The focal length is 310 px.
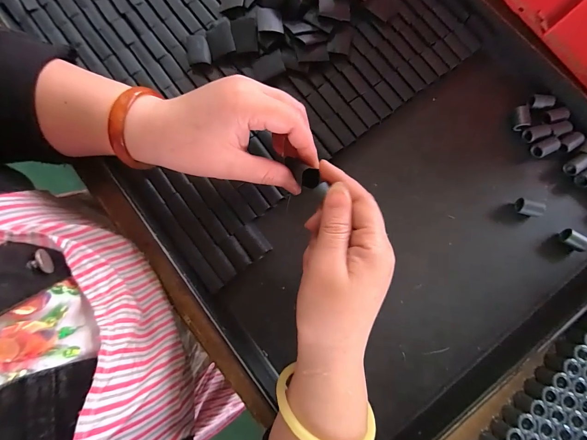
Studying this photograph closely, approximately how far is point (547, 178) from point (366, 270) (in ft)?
0.800

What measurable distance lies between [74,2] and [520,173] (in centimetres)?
49.1

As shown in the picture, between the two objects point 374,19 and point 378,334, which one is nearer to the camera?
point 378,334

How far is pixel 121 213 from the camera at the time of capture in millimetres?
313

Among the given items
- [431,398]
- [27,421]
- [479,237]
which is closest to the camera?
[27,421]

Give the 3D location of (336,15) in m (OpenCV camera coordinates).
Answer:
(0.041, -0.198, 0.297)

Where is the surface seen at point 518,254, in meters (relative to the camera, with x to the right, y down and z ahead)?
(0.208, 0.032, 0.283)

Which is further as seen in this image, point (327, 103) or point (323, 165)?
point (327, 103)

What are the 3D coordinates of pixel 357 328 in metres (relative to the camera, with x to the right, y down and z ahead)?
(0.038, 0.065, 0.183)

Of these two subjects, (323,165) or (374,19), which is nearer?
(323,165)

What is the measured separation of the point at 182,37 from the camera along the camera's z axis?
313mm

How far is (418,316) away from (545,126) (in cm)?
22.1

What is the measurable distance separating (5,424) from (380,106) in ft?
1.125

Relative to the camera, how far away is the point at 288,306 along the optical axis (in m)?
0.277

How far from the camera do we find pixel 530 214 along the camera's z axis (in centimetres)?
28.3

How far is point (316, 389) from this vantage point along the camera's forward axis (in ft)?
0.605

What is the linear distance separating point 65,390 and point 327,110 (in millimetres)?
288

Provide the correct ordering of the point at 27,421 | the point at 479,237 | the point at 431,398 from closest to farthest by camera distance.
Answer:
the point at 27,421, the point at 431,398, the point at 479,237

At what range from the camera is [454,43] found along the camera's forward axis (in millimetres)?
309

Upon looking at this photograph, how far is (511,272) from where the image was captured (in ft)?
0.922

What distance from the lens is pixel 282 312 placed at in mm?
276

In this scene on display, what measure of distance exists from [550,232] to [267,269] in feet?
0.880

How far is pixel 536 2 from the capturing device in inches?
12.02
